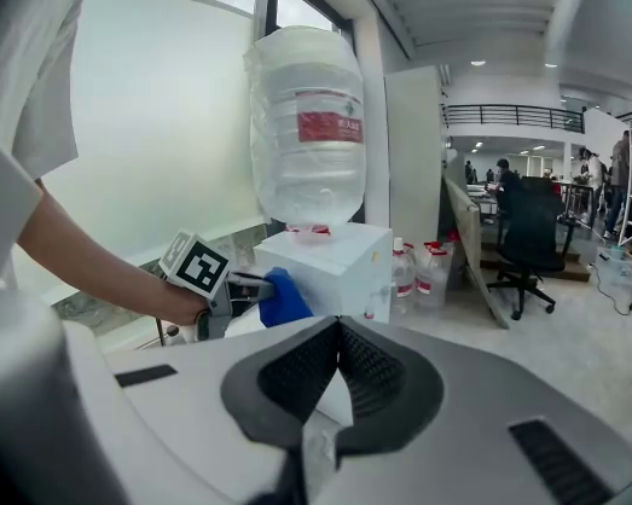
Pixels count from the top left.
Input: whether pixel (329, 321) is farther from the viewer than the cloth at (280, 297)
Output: no
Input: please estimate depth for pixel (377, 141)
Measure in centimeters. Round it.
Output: around 127 centimeters
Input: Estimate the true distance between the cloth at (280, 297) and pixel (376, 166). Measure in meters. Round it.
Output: around 1.42 meters
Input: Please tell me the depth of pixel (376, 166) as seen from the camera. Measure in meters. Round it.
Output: around 1.36 meters
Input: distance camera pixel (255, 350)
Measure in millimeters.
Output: around 75 millimeters
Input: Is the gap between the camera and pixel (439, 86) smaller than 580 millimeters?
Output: no
